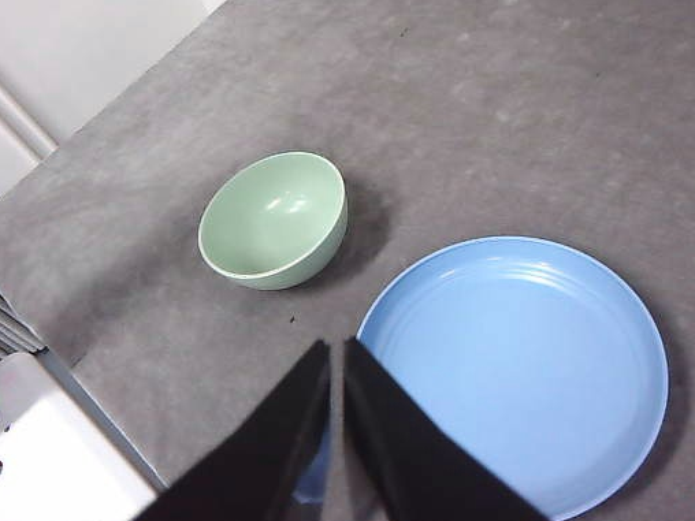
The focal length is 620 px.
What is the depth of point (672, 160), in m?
0.48
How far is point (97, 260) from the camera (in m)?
0.64
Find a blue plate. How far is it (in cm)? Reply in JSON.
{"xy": [519, 342], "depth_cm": 42.4}
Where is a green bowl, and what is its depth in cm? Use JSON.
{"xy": [272, 226], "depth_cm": 58.4}
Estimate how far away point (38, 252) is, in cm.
68.0
